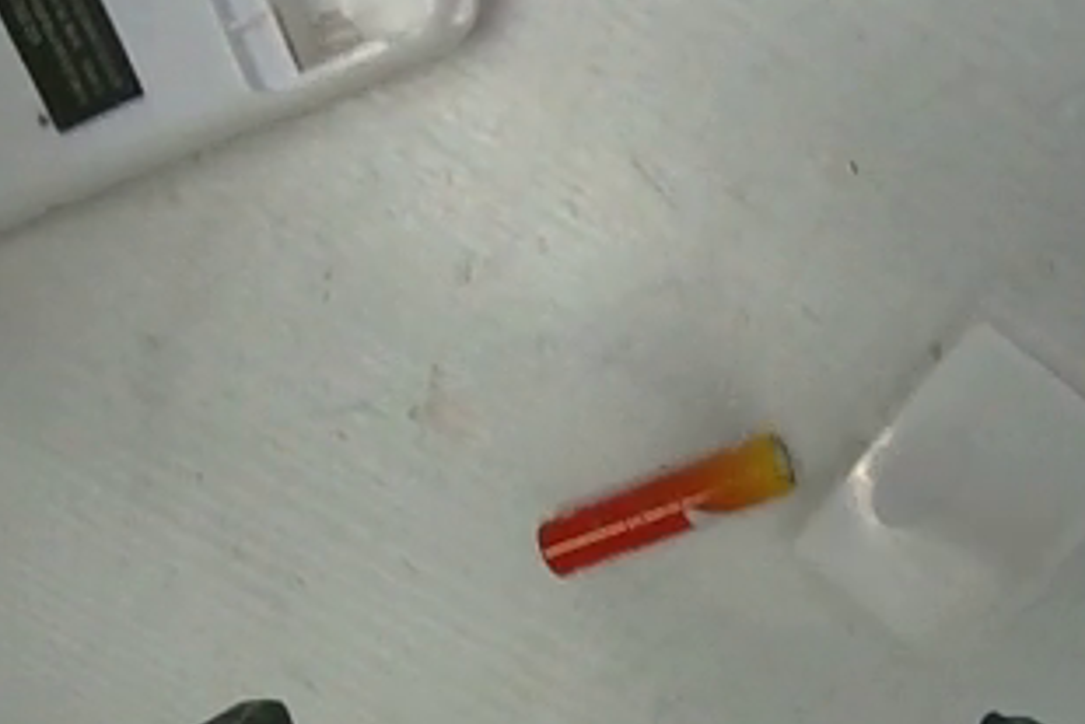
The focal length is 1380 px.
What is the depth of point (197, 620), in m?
0.261
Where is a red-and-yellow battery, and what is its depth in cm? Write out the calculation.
Pixel: (743, 477)
Edge pixels: (544, 552), (789, 458)
Apparent size = sqrt((789 - 544)^2 + (552 - 458)^2) = 262 px
True size: about 4.4 cm
Depth = focal length * true size / apparent size = 1380 * 4.4 / 262 = 23.2 cm
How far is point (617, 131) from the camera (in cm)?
20.5
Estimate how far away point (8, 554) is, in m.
0.265
